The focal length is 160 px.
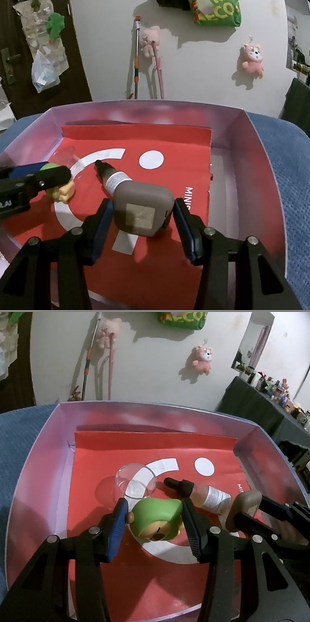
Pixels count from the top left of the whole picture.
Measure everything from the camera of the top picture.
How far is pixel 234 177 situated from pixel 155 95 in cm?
122.2

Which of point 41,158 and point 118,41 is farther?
point 118,41

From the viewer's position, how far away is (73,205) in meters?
0.158

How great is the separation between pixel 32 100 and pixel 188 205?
3.653 feet

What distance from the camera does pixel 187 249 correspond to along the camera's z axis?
71mm

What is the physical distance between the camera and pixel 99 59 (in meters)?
1.120

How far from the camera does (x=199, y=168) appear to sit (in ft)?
0.600

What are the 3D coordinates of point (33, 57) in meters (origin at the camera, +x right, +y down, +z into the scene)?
(-0.793, -0.684, 0.632)

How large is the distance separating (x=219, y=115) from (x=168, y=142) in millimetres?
80

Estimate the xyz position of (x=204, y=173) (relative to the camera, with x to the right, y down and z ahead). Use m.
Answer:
(0.060, 0.021, 0.176)

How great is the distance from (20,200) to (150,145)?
6.96 inches

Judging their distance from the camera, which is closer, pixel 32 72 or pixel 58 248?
pixel 58 248

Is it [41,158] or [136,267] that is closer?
[136,267]

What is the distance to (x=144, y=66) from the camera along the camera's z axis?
109.3 cm

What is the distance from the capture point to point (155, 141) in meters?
0.222

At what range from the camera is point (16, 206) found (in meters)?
0.068

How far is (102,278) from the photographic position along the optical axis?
0.098 m

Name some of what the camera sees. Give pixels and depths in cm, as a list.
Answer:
- red sheet (167,144): 21.7 cm
- brown rounded square case (142,209): 11.0 cm
